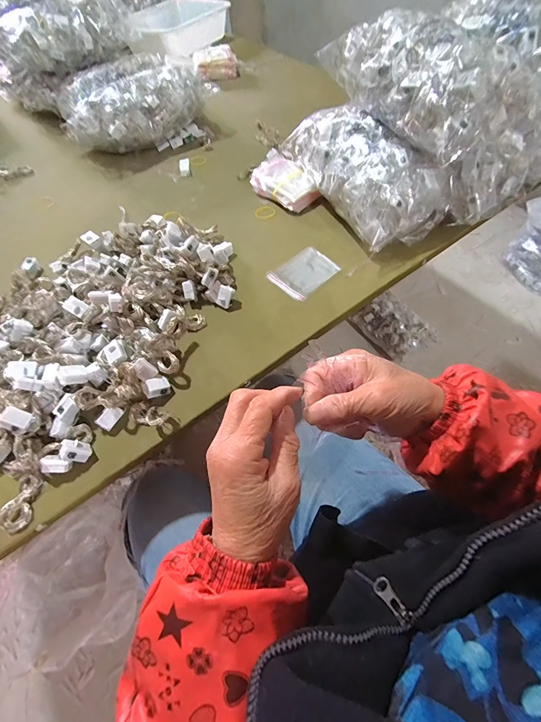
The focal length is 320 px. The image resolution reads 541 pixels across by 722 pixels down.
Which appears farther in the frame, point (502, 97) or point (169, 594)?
point (502, 97)

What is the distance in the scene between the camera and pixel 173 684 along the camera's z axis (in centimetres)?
17.8

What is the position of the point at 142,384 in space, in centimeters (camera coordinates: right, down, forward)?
(-14.8, 2.7, 37.4)

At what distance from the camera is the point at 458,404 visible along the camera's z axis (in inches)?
9.93

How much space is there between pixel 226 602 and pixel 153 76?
833 millimetres

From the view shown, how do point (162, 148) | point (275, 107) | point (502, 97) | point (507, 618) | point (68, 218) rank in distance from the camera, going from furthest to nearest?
point (275, 107)
point (162, 148)
point (68, 218)
point (502, 97)
point (507, 618)

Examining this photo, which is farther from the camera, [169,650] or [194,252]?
[194,252]

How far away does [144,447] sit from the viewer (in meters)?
0.354

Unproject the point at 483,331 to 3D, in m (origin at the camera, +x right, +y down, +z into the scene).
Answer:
(0.701, -0.097, 1.054)

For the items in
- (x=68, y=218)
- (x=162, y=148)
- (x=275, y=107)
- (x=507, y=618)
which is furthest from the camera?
(x=275, y=107)

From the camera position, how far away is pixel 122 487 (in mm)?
839

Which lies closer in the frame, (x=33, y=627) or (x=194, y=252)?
(x=194, y=252)

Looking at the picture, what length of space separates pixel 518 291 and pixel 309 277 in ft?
3.494

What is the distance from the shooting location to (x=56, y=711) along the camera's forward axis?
0.673m

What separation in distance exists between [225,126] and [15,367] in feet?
2.249

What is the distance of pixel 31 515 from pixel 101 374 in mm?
156

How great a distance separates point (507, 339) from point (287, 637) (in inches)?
46.20

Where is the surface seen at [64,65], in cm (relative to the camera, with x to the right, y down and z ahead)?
(-47.4, -67.8, 74.5)

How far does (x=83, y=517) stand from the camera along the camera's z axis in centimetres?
82.1

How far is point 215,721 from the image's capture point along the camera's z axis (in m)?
0.168

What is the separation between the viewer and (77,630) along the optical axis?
2.339 ft

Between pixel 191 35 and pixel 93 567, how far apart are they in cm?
154.0

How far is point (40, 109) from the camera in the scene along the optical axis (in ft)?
2.532
